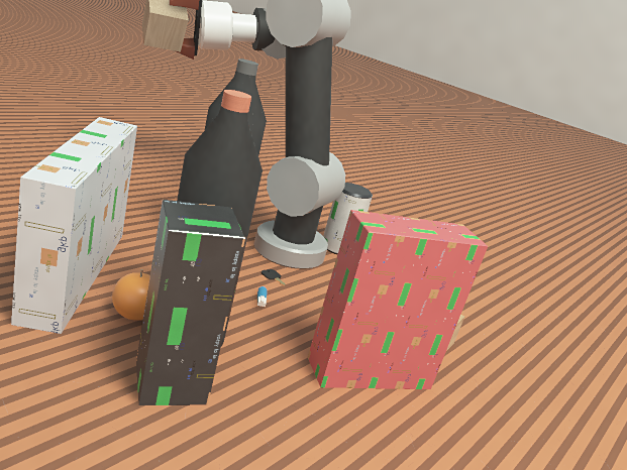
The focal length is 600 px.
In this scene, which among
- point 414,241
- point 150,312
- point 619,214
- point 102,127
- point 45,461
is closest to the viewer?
point 45,461

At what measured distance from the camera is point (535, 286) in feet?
3.952

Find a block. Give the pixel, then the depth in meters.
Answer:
(164, 23), 1.023 meters

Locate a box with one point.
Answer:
(187, 303)

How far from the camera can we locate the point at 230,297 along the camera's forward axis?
0.601 m

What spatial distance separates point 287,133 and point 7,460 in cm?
61.7

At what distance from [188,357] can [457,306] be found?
32.8cm

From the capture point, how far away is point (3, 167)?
3.583ft

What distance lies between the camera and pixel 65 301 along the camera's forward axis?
27.12 inches

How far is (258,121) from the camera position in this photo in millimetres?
884

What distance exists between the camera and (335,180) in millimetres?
1001

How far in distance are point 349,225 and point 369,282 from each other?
7.1 cm

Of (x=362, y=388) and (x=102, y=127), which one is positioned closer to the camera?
(x=362, y=388)

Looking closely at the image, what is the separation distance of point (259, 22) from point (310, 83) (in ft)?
0.713

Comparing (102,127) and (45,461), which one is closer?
(45,461)

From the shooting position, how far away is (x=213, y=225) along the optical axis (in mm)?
584

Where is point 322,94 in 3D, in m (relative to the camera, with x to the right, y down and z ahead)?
(0.014, -0.220, 0.945)

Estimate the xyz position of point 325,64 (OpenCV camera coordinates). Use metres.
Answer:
(0.019, -0.265, 0.934)

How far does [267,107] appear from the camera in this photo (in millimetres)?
2119
